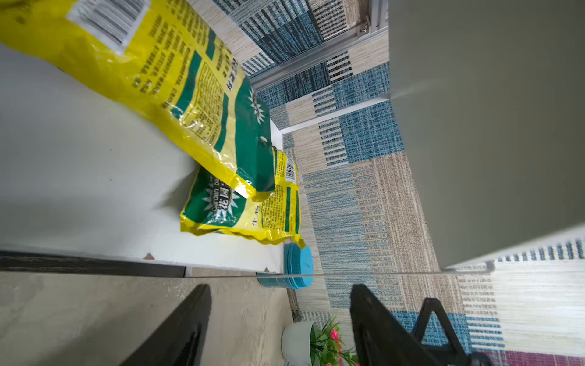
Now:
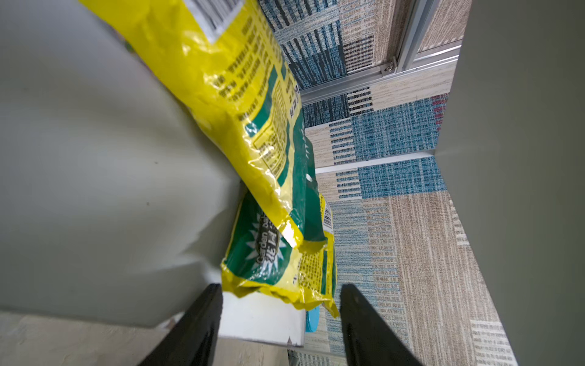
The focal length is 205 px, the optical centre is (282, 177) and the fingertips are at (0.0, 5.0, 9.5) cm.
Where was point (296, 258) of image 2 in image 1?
[252, 206]
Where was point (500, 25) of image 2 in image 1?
out of view
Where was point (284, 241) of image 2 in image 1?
[237, 194]
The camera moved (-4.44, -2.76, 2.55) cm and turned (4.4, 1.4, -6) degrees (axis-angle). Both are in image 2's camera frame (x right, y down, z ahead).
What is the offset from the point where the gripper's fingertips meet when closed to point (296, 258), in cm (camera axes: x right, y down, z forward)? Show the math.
Match in image 1: (252, 206)
Lens distortion: small
Without the rotation = (252, 206) rotated by (-4.4, -1.4, 6) degrees = (243, 219)
Parallax in x = 243 - 296 = -53 px
Pixels from centre = 243 - 282 = -39 px
Depth = (focal length · move right - pixels from centre · move ahead) / parallax = (205 · (-4.44) - (-39) · 2.55) / (-53) = (-910.2 - (-99.45)) / (-53) = -810.75 / (-53) = 15.3 cm
Right of the camera ≈ 1.0 cm
Down from the camera ≈ 5.7 cm
From the fingertips = (right, down, depth) - fingertips = (1.0, 5.7, 15.3) - (0.0, 5.0, 9.5) = (1.0, 0.7, 5.8) cm
Is that point where the fingertips would close? no
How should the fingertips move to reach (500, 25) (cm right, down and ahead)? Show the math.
Match in image 1: out of view, so can't triangulate
Depth ≈ 12.7 cm
Right of the camera ≈ 13.6 cm
Down from the camera ≈ -8.9 cm
From the fingertips = (right, down, depth) - fingertips = (13.6, -8.9, 12.7) - (0.0, 5.0, 9.5) = (13.6, -13.9, 3.2) cm
Is that point where the fingertips would close? no
